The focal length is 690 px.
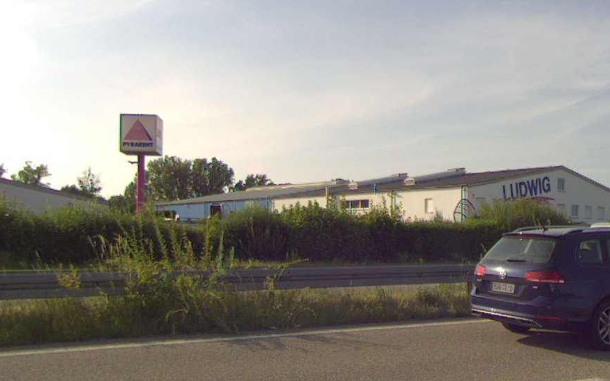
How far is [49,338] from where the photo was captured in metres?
8.36

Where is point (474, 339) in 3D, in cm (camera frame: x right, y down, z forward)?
(213, 179, 838)

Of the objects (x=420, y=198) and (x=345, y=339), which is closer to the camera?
(x=345, y=339)

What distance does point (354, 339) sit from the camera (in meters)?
8.32

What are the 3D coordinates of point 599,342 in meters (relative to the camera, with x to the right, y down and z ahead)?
(3.68, 1.82, 8.25)

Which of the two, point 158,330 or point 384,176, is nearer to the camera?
point 158,330

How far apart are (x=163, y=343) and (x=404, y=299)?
2.84m

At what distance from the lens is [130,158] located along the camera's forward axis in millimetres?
41114

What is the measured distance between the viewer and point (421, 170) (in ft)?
231

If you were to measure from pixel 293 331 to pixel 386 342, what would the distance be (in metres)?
1.33

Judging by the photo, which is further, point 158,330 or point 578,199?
point 578,199

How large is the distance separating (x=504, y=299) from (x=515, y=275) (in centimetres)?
31

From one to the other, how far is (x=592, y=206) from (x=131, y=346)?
7266 centimetres

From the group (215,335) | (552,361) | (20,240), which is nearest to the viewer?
(552,361)

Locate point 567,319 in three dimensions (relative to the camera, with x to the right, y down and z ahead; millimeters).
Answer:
(3085, 1452, 7807)

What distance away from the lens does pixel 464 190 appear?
5924cm

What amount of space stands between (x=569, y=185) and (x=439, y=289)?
67.6 m

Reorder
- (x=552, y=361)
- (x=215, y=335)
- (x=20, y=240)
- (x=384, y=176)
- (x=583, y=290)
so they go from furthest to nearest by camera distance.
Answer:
(x=384, y=176)
(x=20, y=240)
(x=215, y=335)
(x=583, y=290)
(x=552, y=361)

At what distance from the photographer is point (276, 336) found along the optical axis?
336 inches

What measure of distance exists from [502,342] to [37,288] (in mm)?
5920

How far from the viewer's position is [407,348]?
7726 mm

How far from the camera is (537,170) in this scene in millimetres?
66229

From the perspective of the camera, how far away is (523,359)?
287 inches
